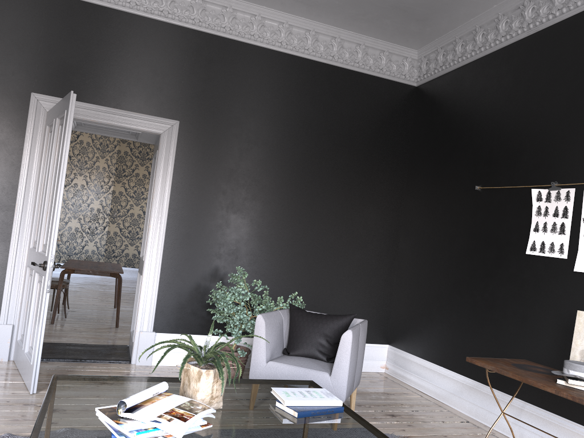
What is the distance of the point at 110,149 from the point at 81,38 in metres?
8.93

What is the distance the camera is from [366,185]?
6033mm

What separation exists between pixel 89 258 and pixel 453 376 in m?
10.7

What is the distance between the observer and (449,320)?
203 inches

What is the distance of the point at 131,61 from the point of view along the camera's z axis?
16.8 ft

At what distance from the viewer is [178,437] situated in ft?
6.00

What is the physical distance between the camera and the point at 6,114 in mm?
4735

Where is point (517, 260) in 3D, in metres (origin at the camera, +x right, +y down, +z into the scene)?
(1.96, 0.28, 4.40)

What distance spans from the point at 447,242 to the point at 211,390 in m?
3.69

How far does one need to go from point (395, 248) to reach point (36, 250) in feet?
12.8

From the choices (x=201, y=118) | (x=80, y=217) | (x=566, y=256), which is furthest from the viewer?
(x=80, y=217)

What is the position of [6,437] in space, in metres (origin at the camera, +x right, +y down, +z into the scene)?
(-1.71, 1.25, 3.02)

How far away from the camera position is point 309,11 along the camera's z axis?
5.44 metres

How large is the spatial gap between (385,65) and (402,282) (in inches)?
102

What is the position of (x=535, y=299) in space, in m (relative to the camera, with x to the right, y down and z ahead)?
(2.01, 0.58, 4.16)

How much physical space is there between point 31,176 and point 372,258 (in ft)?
12.3

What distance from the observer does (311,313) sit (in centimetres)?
436

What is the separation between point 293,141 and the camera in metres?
5.72

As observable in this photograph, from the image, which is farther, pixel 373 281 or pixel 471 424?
pixel 373 281

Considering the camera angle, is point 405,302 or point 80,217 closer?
point 405,302

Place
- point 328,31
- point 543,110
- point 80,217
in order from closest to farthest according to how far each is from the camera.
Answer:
1. point 543,110
2. point 328,31
3. point 80,217

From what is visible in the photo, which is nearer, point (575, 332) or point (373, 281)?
point (575, 332)

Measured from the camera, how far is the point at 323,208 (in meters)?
5.84
